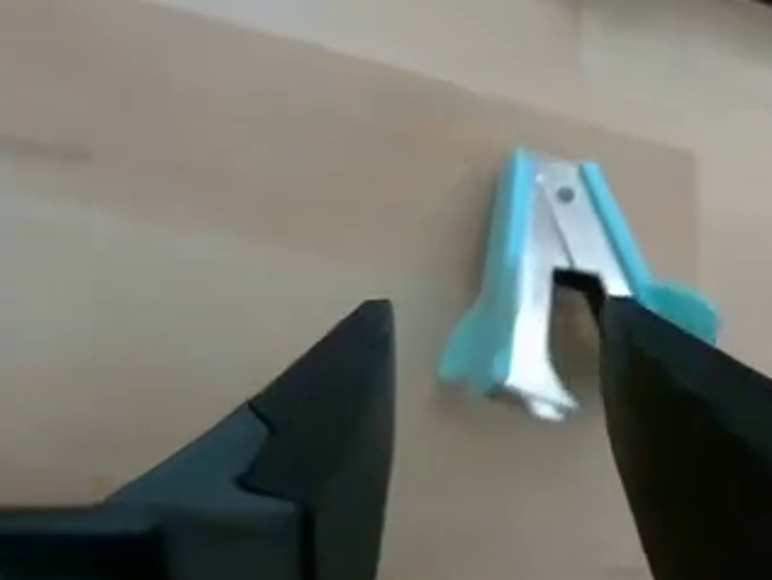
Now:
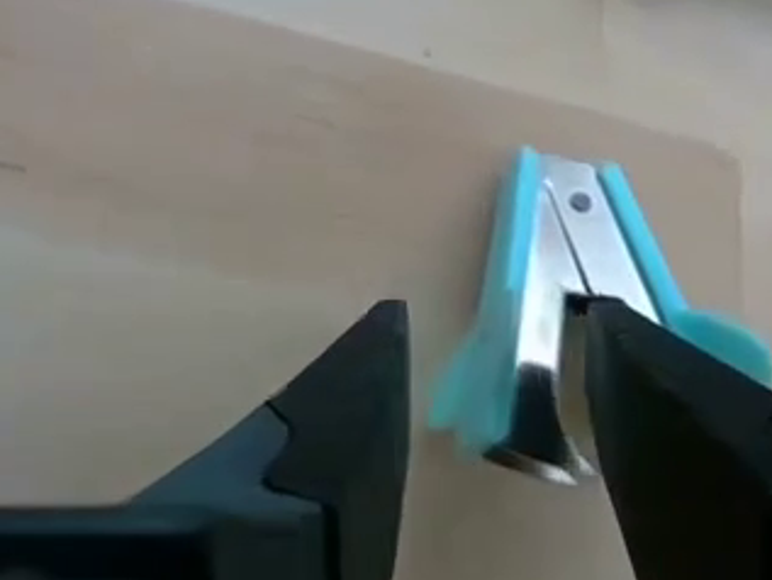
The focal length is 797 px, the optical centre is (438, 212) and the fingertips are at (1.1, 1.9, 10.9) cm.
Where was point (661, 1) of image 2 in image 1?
[632, 23]
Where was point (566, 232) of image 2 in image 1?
[554, 219]
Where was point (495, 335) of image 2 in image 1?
[498, 301]
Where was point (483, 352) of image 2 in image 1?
[488, 314]
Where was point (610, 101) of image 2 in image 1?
[586, 108]
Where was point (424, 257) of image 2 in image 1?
[431, 232]
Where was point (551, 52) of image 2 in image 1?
[535, 66]
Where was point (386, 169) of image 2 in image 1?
[394, 161]
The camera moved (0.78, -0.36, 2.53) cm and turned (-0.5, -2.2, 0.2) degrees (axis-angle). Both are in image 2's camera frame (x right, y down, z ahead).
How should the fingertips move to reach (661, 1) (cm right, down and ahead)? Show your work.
In image 1: (632, 23)
Lens distortion: small
With the camera's turn undone = (632, 23) rotated by (0.5, 2.2, -0.2) degrees = (665, 13)
Shift in y = 13 - 1 = 12 px
Pixels from centre = 13 - 212 = -199 px
Depth = (focal length · move down - pixels from centre · move ahead) / shift = (797 · (-0.36) - (-199) · 2.53) / 12 = (-286.92 - (-503.47)) / 12 = 216.55 / 12 = 18.0 cm
Right of the camera = (x - centre x) · depth / focal length = (661 - 438) · 18.0 / 797 = 5.0 cm
Down from the camera = (y - centre y) · depth / focal length = (1 - 212) · 18.0 / 797 = -4.8 cm
From the fingertips = (right, down, depth) - fingertips = (5.0, -4.8, 18.0) - (1.1, 1.9, 10.9) = (3.9, -6.7, 7.1) cm
Would closing now pinch that exact spot? no
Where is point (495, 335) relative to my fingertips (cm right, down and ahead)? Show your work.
In image 1: (498, 301)
Lens distortion: small
With the camera's turn undone = (498, 301) rotated by (0.5, 2.2, -0.2) degrees = (529, 294)
Shift in y = 294 - 335 = -41 px
Pixels from centre = 294 - 212 = 82 px
Depth = (focal length · move down - pixels from centre · move ahead) / shift = (797 · (-0.36) - 82 · 2.53) / (-41) = (-286.92 - 207.46) / (-41) = -494.38 / (-41) = 12.1 cm
Right of the camera = (x - centre x) · depth / focal length = (495 - 438) · 12.1 / 797 = 0.9 cm
Down from the camera = (y - centre y) · depth / focal length = (335 - 212) · 12.1 / 797 = 1.9 cm
From the fingertips = (right, down, depth) - fingertips = (0.9, 1.9, 12.1) - (1.1, 1.9, 10.9) = (-0.2, 0.0, 1.2) cm
Would closing now pinch that exact spot? maybe
